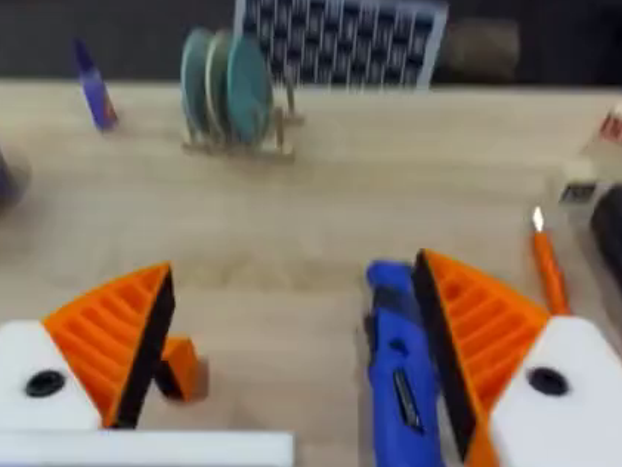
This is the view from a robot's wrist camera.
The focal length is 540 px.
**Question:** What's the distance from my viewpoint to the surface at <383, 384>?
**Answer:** 40.6cm

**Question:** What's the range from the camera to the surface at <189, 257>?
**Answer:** 52.2cm

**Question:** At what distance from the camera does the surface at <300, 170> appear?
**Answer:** 60.3cm

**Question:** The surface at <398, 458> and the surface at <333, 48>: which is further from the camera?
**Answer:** The surface at <333, 48>

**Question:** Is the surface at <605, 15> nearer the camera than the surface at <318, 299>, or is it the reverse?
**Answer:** The surface at <318, 299>

